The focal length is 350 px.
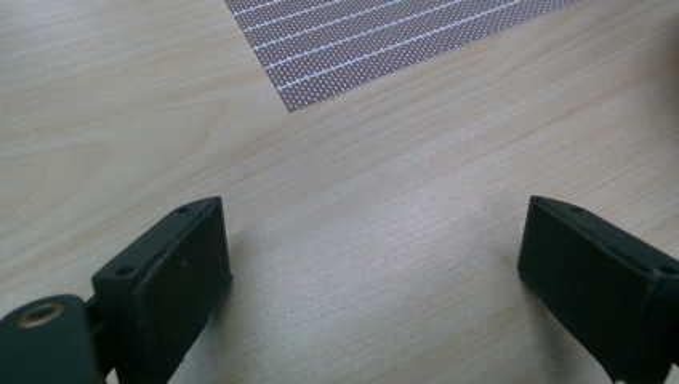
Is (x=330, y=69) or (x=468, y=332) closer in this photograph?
(x=468, y=332)

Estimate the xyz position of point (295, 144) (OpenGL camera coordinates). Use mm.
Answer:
(-16, 17, -123)

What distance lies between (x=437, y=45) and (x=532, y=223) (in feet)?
0.307

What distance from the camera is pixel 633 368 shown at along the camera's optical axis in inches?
2.34

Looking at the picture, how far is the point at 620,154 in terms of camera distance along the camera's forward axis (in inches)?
4.76

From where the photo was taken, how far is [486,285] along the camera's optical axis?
0.099 m

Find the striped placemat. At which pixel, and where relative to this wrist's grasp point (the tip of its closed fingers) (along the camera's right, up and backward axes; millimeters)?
[385, 40], offset (10, 72, -34)

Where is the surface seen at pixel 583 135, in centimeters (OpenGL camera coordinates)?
(8.8, 2.0, -12.5)

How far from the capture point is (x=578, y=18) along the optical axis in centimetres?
15.5

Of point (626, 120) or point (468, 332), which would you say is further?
point (626, 120)

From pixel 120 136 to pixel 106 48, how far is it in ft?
0.166

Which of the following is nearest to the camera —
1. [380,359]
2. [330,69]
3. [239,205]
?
[380,359]

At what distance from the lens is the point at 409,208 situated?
0.365 feet

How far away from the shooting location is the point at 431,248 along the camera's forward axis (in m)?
0.105

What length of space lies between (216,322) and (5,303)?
0.061m

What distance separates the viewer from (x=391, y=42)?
14.7 cm

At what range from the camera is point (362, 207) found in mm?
111

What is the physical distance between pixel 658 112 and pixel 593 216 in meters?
0.092
